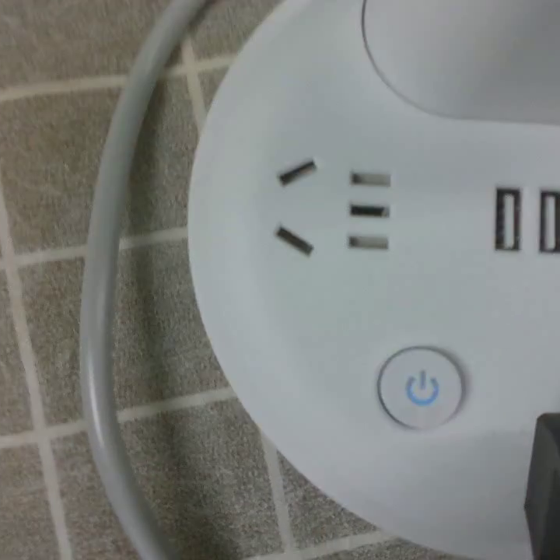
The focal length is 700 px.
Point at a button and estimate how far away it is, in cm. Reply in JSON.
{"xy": [419, 374], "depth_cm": 13.0}
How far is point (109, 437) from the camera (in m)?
0.144
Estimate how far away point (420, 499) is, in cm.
13.2
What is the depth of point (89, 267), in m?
0.150
